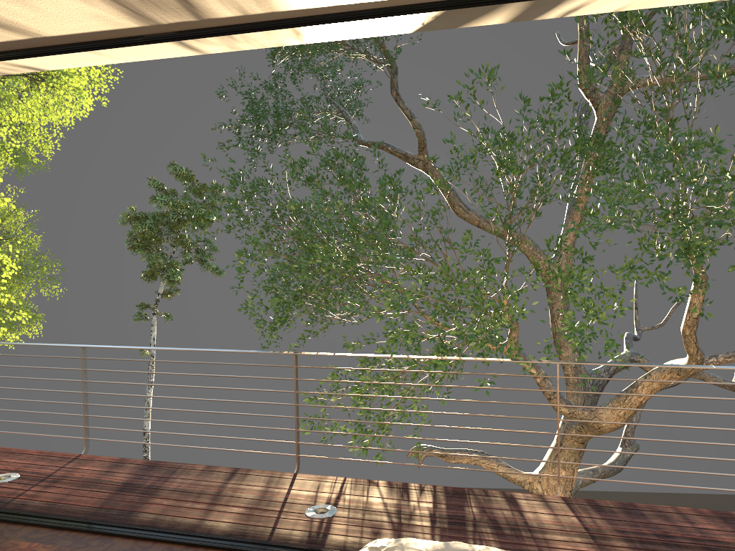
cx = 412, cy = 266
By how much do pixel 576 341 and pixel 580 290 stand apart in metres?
0.81

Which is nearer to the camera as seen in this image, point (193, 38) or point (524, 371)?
point (193, 38)

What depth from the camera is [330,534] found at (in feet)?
10.5

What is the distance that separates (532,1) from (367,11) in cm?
73

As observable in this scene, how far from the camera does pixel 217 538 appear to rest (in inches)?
124

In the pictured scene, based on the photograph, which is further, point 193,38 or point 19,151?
point 19,151

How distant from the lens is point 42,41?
3.10m

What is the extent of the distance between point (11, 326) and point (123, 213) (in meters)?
6.95

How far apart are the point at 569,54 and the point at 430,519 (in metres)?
5.32

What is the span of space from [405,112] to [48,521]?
331 inches

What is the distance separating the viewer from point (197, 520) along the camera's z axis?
337 centimetres

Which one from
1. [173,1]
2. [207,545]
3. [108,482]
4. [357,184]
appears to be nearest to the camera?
[173,1]

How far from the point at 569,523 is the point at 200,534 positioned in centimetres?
188

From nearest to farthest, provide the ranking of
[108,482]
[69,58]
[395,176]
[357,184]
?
[69,58] → [108,482] → [357,184] → [395,176]

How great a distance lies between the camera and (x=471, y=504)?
3.53 metres

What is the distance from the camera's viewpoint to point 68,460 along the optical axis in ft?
14.3

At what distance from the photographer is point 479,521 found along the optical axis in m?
3.31

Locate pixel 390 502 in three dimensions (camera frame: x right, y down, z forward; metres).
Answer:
(-0.12, 1.33, 3.57)

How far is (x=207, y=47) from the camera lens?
3590 millimetres

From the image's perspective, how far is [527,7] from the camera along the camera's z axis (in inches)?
116

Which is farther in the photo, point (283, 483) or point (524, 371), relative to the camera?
point (524, 371)

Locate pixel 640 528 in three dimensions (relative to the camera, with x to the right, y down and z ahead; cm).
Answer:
(115, 132, 320)

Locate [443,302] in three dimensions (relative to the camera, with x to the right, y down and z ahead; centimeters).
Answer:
(35, 39, 688)
